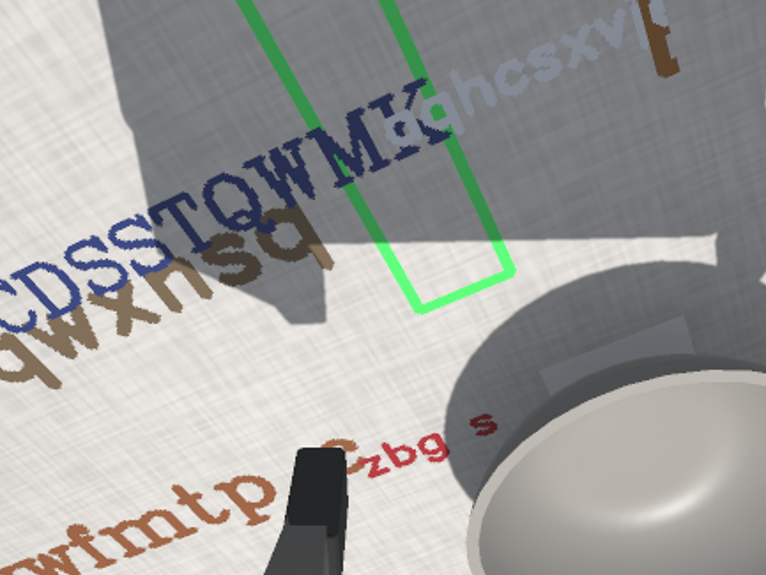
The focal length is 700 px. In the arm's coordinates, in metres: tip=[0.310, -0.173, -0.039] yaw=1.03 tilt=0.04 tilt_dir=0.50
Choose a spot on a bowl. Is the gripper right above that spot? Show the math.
Bowl: pixel (658, 490)
Where the gripper would land: (563, 417)
Gap right in the picture ≈ 0.040 m
Gap up in the picture ≈ -0.051 m
Picture right, in the arm's axes = (cos(yaw), sin(yaw)) = (cos(1.03), sin(1.03)) = (0.515, 0.857)
Picture up, in the arm's axes = (-sin(yaw), cos(yaw)) = (-0.857, 0.515)
Move = gap right * picture right + gap up * picture up = 0.040 * (0.515, 0.857) + (-0.051) * (-0.857, 0.515) = (0.064, 0.008) m
Goal = tip + move = (0.310, -0.173) + (0.064, 0.008) = (0.374, -0.165) m
Distance to move = sqrt(0.064^2 + 0.008^2) = 0.064 m
Lined up (within 0.02 m)? 0.064 >= 0.02, so no
